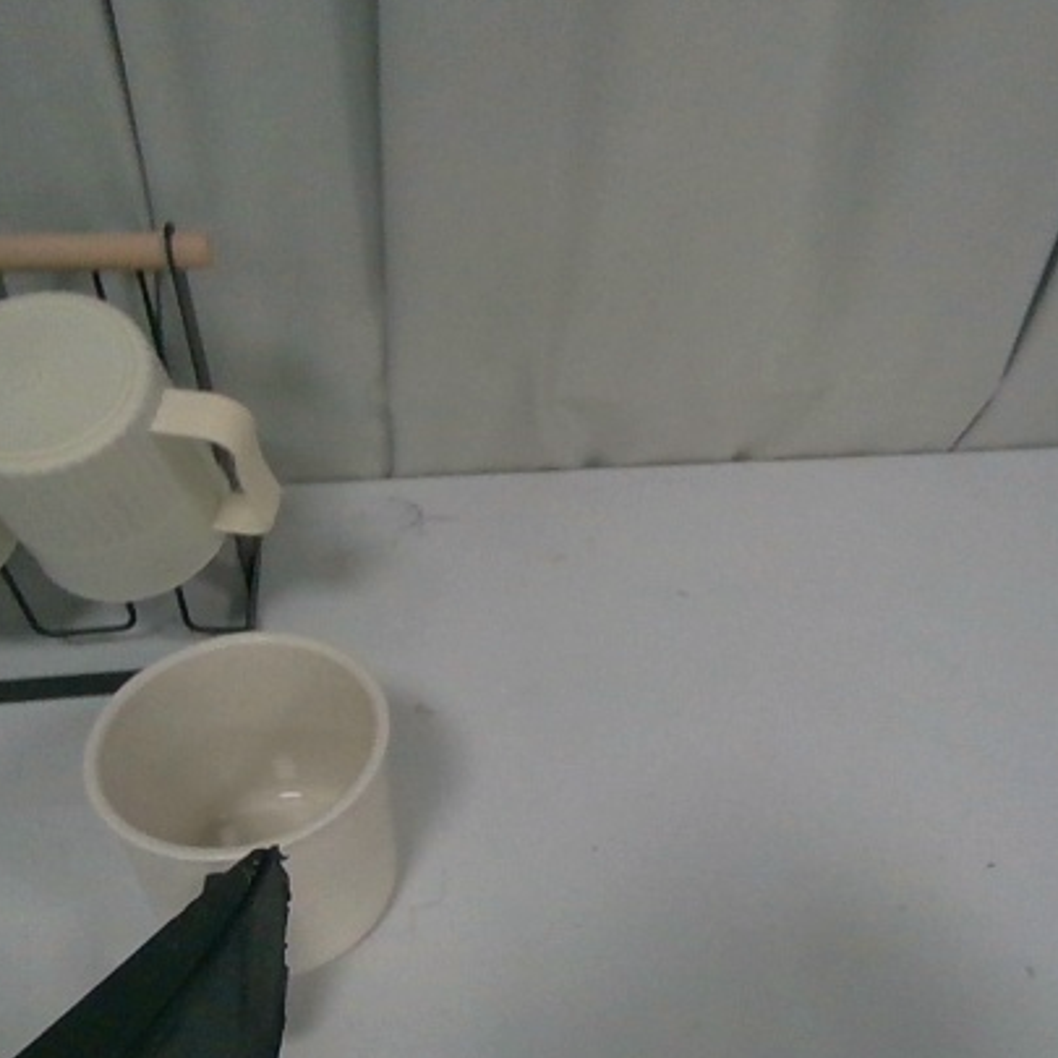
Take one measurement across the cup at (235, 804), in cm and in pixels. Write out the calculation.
True size: about 8.7 cm
Endpoints: (97, 813), (389, 796)
Size in the image = sqrt((389 - 97)^2 + (813 - 796)^2) = 292 px
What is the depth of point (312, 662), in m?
0.365
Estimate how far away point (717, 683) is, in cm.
48.8
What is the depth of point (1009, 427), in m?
0.622
